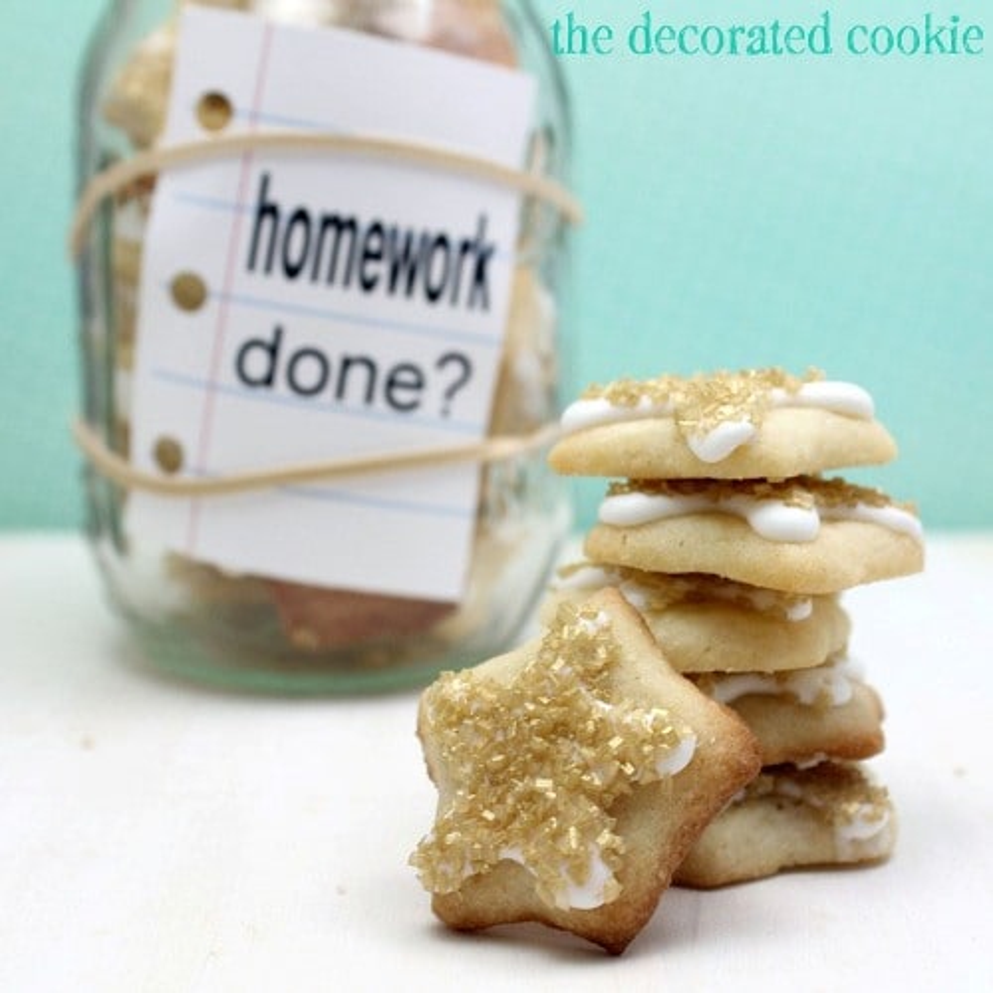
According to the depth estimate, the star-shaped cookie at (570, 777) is 42.5 cm from the camera.
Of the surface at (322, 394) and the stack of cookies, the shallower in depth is the stack of cookies.
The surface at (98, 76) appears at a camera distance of 58.9 cm.
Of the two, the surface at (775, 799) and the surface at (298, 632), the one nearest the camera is the surface at (775, 799).
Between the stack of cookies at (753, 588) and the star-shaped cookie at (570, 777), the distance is 5.3 cm.
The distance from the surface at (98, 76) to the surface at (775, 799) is 23.0 cm.
